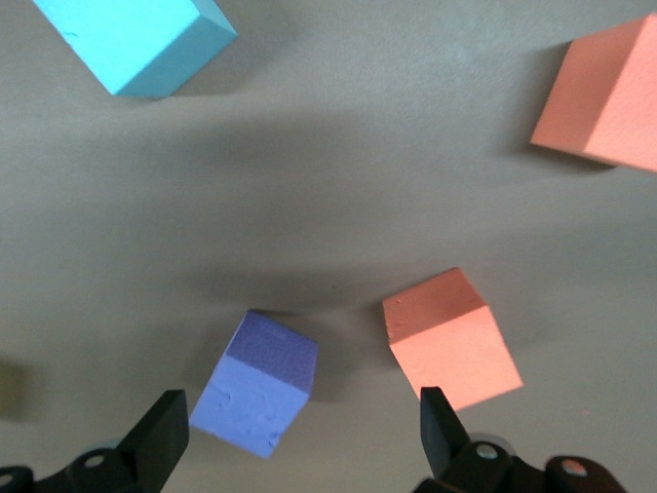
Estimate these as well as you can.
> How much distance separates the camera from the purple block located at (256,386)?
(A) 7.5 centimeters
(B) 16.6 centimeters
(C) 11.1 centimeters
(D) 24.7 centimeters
D
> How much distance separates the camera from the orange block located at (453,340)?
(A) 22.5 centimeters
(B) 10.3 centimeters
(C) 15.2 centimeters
A
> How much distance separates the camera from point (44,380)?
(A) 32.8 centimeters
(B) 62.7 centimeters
A
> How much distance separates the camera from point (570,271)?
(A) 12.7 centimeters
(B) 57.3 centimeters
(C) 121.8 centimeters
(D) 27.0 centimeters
D
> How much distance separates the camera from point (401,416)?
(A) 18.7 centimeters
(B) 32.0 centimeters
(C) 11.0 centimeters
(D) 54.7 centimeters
B
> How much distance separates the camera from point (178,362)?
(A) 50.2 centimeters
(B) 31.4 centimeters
B
